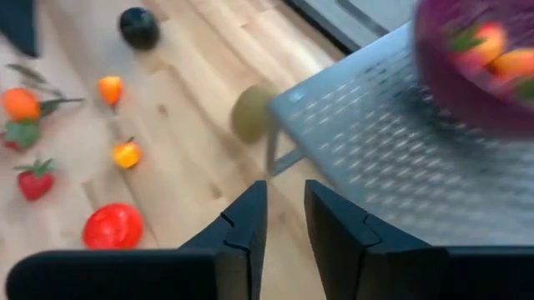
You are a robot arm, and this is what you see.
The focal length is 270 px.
**Should the gripper go up or down in the onboard camera view so it's aimed squarely at the purple colander at x=490, y=111?
[A] down
[B] up**
[B]

**the red strawberry at x=36, y=177 less than 14 cm from the end effector fingertips
[A] Yes
[B] No**
[B]

**how far do I still have to push forward to be even with the purple colander at x=490, y=111
[A] 4.5 cm
[B] 17.6 cm
[C] 34.8 cm
[D] 8.9 cm**
[A]

**Determine the left-right offset of the purple colander at x=490, y=111 from the fingertips.
[A] 10.8 cm to the right
[B] 10.8 cm to the left**
[A]

